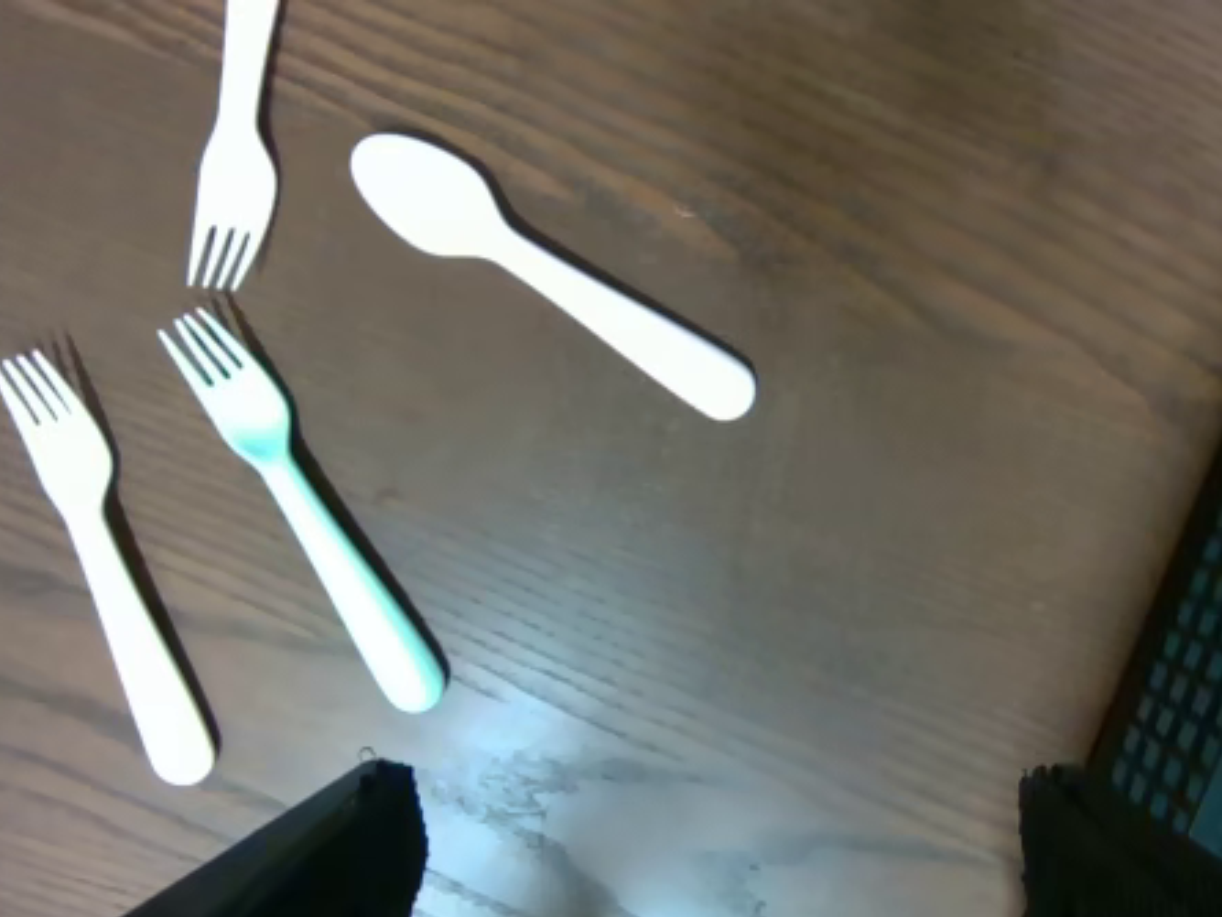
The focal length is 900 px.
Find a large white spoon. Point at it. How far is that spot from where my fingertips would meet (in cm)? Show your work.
Where the fingertips would meet: pixel (702, 812), depth ≈ 9.5 cm
Large white spoon: pixel (421, 188), depth ≈ 31.2 cm
Forward = object depth - fingertip depth = 31.2 - 9.5 = 21.7 cm
Right of the fingertips ≈ -10.1 cm
Down from the fingertips ≈ -14.2 cm
Total distance = √(forward² + right² + down²) = √(21.7² + (-10.1)² + (-14.2)²) = 27.8 cm
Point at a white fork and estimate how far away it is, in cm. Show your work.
Position in the image: (61, 435)
Edge pixels: (28, 356), (200, 778)
Apparent size = √((200 - 28)² + (778 - 356)²) = 456 px
Actual size ≈ 16.4 cm
Depth = focal length × actual size / apparent size = 900 × 16.4 / 456 = 32.4 cm
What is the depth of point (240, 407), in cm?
31.6
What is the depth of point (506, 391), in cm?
32.2
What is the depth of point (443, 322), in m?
0.320
